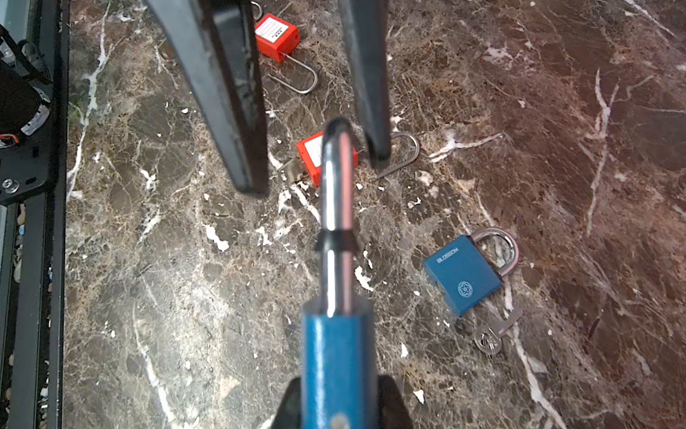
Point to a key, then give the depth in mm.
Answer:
(492, 335), 276 mm

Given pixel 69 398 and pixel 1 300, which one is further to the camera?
pixel 1 300

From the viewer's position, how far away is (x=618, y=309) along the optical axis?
10.87 inches

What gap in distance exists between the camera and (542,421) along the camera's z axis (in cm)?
25.6

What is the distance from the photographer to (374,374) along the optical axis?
0.063 meters

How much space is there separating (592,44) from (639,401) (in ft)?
1.011

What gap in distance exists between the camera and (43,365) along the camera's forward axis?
0.998 ft

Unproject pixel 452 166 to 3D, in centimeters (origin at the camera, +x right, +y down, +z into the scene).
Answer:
(9.8, -4.1, 33.4)

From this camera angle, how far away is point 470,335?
11.00 inches

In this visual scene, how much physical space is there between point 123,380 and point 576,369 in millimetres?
331

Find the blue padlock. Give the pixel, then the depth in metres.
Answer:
[336, 352], 0.060 metres

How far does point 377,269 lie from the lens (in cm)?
30.5

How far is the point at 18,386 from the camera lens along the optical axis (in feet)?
0.975

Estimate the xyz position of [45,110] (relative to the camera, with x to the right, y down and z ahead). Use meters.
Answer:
(-0.327, -0.108, 0.392)

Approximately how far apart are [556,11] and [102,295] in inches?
20.68

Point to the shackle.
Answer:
(339, 187)

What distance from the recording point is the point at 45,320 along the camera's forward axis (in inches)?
12.60

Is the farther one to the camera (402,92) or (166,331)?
(402,92)

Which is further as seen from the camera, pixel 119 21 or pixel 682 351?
pixel 119 21

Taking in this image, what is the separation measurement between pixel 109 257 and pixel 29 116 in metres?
0.187
